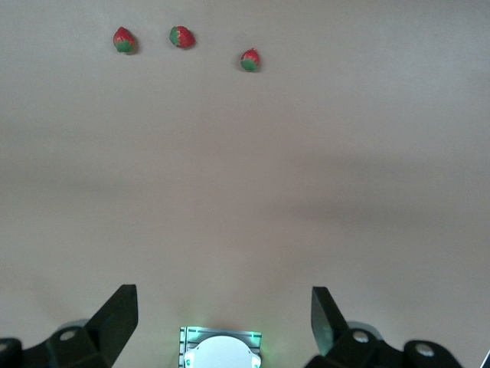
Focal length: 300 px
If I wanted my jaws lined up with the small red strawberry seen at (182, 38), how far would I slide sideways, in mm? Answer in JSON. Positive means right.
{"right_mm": -89}
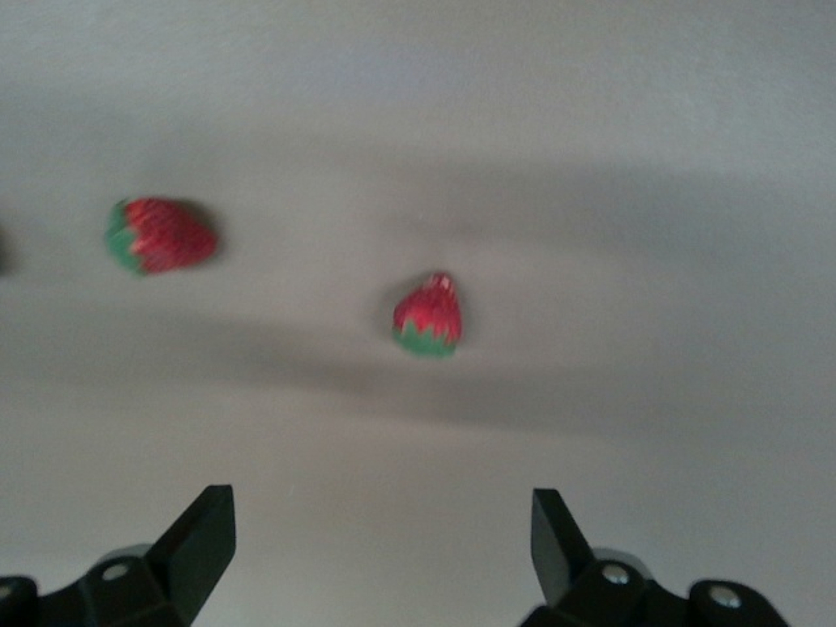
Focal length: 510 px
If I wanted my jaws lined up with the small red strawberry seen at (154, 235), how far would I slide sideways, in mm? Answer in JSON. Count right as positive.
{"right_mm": -91}
